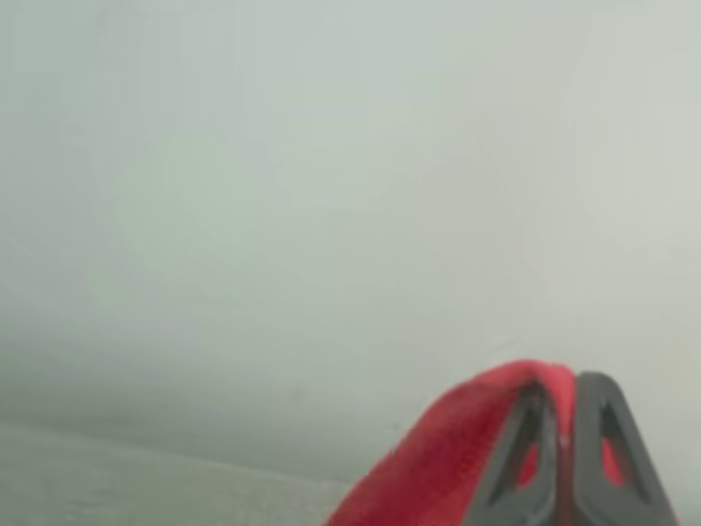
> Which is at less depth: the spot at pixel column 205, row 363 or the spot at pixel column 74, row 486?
The spot at pixel column 74, row 486
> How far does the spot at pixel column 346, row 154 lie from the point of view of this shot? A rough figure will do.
Approximately 389 millimeters
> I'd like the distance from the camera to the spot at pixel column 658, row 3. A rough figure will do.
Approximately 352 millimeters
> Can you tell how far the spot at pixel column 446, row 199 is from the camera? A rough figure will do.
Approximately 403 millimeters
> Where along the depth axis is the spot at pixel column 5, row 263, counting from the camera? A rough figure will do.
Approximately 414 millimeters
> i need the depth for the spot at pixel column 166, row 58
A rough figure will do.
Approximately 363 millimeters
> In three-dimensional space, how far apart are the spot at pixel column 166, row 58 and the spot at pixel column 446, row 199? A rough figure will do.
Approximately 147 millimeters
